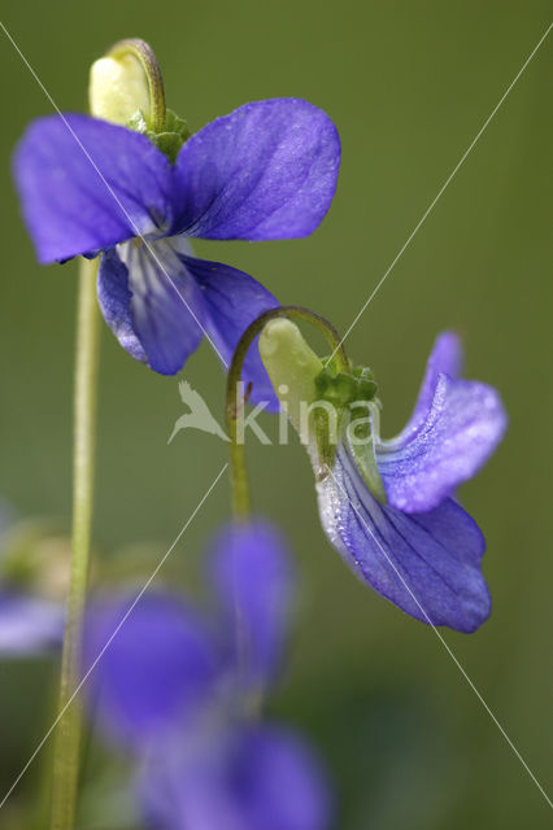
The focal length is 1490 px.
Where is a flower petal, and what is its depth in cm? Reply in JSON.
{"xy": [408, 550], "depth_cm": 8.3}
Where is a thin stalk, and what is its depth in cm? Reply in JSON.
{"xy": [239, 405], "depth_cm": 8.7}
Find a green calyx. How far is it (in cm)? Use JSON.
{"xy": [352, 419], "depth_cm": 8.8}
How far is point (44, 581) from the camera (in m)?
0.11
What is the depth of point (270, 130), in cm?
8.0
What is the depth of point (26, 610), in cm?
10.9
